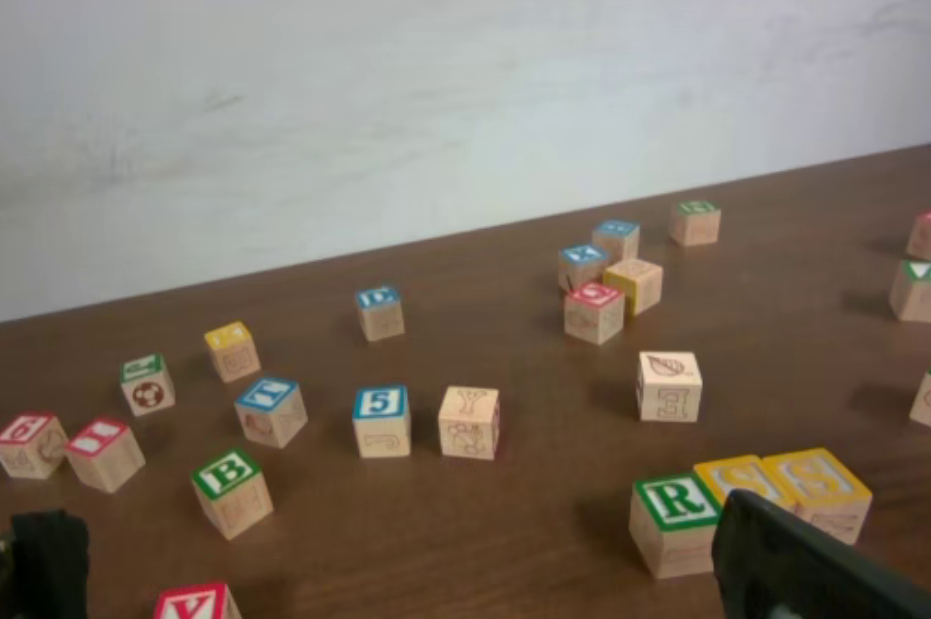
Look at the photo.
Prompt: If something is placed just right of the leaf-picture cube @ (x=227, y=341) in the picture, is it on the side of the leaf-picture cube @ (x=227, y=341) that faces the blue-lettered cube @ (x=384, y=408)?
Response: yes

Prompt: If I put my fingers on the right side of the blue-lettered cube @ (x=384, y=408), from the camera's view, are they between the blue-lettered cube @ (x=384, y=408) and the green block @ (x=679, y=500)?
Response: yes

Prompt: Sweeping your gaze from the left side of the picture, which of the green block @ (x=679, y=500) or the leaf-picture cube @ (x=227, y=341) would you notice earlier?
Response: the leaf-picture cube

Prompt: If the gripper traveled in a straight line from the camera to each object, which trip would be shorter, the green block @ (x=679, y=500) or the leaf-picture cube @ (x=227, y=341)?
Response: the green block

